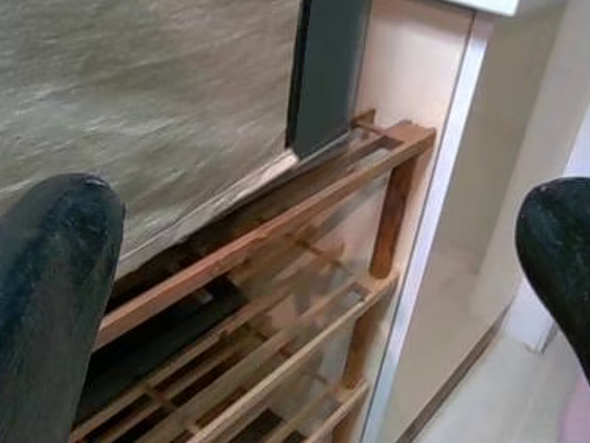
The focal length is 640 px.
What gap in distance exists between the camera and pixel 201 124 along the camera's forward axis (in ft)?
1.17

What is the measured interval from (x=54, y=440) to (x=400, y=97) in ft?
1.96

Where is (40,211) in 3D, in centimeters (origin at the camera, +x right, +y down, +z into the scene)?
(-3.2, -0.1, 7.9)

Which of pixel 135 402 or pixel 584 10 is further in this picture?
pixel 584 10

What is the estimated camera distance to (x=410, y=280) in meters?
0.74

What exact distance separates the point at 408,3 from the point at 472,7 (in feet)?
0.21

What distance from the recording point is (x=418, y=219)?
0.69m

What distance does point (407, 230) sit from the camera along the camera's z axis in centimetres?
70.5

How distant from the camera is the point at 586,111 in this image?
102.1cm

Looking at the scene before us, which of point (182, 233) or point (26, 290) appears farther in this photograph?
point (182, 233)

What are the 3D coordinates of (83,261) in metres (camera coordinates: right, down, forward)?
(-0.027, 0.005, 0.083)

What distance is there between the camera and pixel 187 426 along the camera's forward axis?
0.54 meters

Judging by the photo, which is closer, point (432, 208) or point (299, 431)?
point (432, 208)

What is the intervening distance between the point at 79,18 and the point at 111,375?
353mm

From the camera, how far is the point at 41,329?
2.73 inches

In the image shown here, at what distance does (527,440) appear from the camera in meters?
1.10

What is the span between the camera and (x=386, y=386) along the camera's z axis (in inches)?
33.22

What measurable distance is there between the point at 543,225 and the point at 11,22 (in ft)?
0.73

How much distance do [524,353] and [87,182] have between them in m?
1.27

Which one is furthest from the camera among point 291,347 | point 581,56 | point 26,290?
point 581,56

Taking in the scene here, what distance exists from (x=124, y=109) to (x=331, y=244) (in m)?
0.46

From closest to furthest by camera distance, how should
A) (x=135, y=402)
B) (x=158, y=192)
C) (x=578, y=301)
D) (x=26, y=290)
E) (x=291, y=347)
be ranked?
(x=26, y=290) < (x=578, y=301) < (x=158, y=192) < (x=135, y=402) < (x=291, y=347)

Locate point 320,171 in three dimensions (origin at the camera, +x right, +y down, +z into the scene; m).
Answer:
(0.021, -0.043, 0.547)
